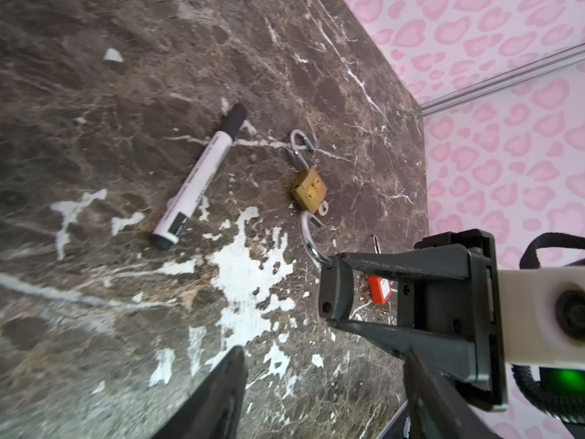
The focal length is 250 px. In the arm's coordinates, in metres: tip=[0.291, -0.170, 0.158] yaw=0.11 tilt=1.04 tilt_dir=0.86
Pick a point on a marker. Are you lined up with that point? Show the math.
Marker: pixel (182, 206)
Spot straight below the gripper: (164, 313)
Error right in the picture: about -0.001 m
Error up in the picture: about 0.075 m
Picture right, in the arm's axes = (cos(yaw), sin(yaw)) = (cos(0.11), sin(0.11)) = (0.994, 0.110)
Picture up, in the arm's axes = (-sin(yaw), cos(yaw)) = (-0.110, 0.994)
Move = error right * picture right + error up * picture up = -0.001 * (0.994, 0.110) + 0.075 * (-0.110, 0.994) = (-0.009, 0.074) m
Goal = tip + move = (0.291, -0.170) + (-0.009, 0.074) = (0.282, -0.096) m
Distance to move = sqrt((-0.009)^2 + 0.074^2) = 0.075 m
Lined up (within 0.02 m)? 0.075 >= 0.02, so no
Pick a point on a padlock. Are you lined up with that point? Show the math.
Padlock: pixel (308, 189)
Spot straight below the gripper: (164, 313)
Error right in the picture: about 0.139 m
Error up in the picture: about 0.117 m
Picture right, in the arm's axes = (cos(yaw), sin(yaw)) = (cos(0.11), sin(0.11)) = (0.994, 0.110)
Picture up, in the arm's axes = (-sin(yaw), cos(yaw)) = (-0.110, 0.994)
Move = error right * picture right + error up * picture up = 0.139 * (0.994, 0.110) + 0.117 * (-0.110, 0.994) = (0.125, 0.132) m
Goal = tip + move = (0.291, -0.170) + (0.125, 0.132) = (0.416, -0.038) m
Distance to move = sqrt(0.125^2 + 0.132^2) = 0.182 m
Lined up (within 0.02 m)? 0.182 >= 0.02, so no
